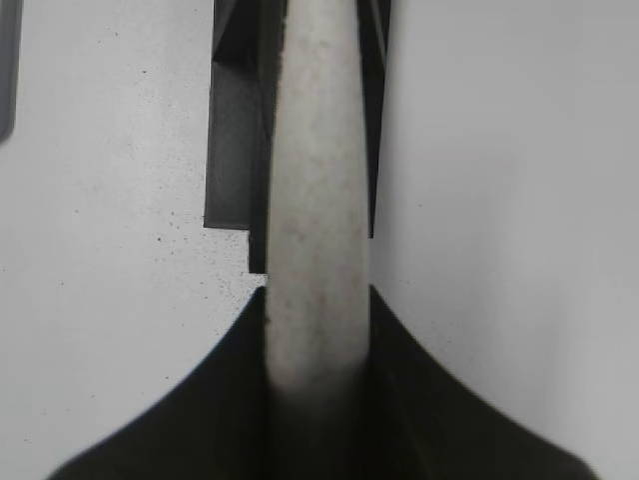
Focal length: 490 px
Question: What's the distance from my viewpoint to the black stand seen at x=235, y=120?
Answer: about 22.0 centimetres

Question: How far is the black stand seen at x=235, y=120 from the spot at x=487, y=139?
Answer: about 11.7 centimetres

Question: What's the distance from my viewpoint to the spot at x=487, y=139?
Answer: about 23.0 centimetres

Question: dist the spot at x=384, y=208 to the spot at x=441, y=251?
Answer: about 3.4 centimetres

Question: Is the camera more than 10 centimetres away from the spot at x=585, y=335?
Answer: yes

